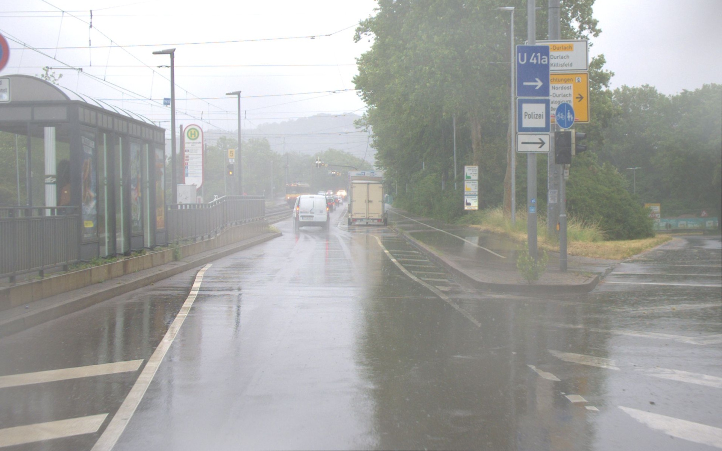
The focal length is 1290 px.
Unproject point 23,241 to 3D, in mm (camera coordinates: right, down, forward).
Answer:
(-4238, 257, 16317)

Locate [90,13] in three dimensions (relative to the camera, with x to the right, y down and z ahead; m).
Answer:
(-3.29, -2.53, 15.81)

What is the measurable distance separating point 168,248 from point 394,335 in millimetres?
6868

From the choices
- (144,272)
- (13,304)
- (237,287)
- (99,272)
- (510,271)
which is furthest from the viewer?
(237,287)

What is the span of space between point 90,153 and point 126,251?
3.33 metres

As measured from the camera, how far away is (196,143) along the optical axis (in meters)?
35.1

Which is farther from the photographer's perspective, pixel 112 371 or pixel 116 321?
pixel 116 321

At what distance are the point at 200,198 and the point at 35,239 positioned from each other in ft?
54.0

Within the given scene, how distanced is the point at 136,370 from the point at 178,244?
1724 centimetres

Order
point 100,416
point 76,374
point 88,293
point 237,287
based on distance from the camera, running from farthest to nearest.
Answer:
point 237,287 > point 88,293 > point 76,374 > point 100,416

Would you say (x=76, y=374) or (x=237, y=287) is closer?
(x=76, y=374)

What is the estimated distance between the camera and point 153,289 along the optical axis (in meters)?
21.4

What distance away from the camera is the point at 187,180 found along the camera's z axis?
102ft

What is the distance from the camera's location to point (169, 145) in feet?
91.3

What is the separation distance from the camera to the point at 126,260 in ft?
74.1

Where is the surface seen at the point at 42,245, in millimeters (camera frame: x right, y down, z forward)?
(-4201, 327, 17134)

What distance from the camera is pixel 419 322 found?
22.2 m

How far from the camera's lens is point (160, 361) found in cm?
1224

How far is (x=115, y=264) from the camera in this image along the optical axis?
855 inches

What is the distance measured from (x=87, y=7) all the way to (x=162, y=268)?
32.2ft

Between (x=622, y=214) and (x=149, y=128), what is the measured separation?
45.1m

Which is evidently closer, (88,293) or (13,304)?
(13,304)

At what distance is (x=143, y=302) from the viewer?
1861 centimetres
